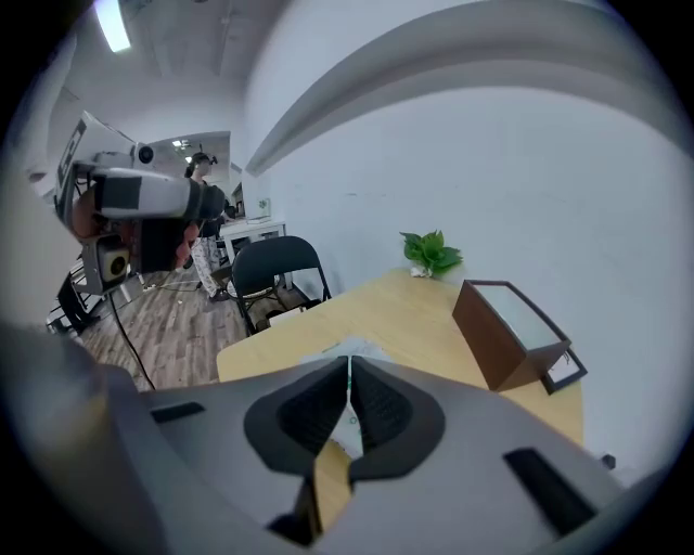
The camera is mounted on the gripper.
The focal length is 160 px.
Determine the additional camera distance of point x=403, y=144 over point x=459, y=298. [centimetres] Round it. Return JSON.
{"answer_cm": 13}
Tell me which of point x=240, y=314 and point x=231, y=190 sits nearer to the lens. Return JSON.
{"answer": "point x=240, y=314"}
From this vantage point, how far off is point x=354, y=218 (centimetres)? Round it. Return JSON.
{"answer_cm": 77}
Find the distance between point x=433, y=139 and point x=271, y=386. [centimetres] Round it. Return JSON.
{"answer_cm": 64}
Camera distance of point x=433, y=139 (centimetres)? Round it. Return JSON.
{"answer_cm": 38}
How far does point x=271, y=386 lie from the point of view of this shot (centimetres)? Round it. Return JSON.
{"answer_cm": 6}
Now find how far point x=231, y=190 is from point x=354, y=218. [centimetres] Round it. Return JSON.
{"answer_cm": 527}
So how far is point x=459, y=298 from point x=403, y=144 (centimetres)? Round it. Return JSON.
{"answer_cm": 52}
